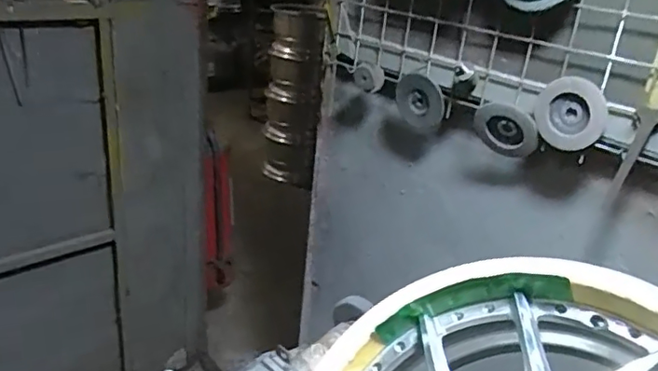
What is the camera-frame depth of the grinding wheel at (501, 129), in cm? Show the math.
Edges: (474, 129), (537, 129)
True size parallel to the image plane ≈ 9.5 cm
Size in the image = 537 − 474 = 63 px
Focal length ≈ 570 px
Distance = focal length × true size / size in the image = 570 × 9.5 / 63 = 86.0 cm
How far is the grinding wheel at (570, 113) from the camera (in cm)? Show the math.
Edges: (571, 75), (571, 151)
True size parallel to the image plane ≈ 10.1 cm
Size in the image = 151 − 75 = 76 px
Distance = focal length × true size / size in the image = 570 × 10.1 / 76 = 75.8 cm
